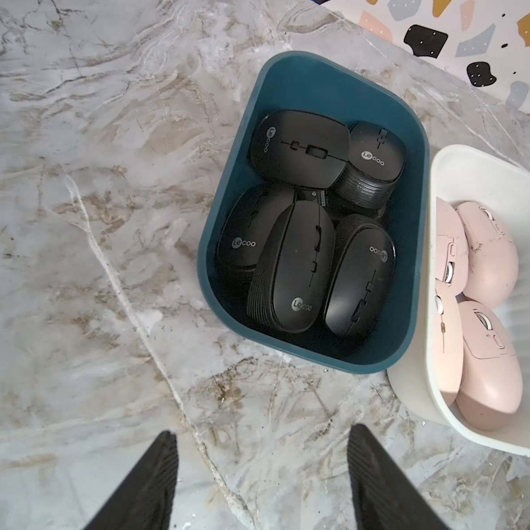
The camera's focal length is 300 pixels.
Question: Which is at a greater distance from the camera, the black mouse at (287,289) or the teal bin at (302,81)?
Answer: The teal bin is the more distant one.

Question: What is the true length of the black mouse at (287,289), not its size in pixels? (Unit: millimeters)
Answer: 88 mm.

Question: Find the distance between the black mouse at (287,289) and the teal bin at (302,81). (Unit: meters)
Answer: Somewhere around 0.20 m.

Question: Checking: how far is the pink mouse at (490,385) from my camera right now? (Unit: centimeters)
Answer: Its depth is about 26 cm.

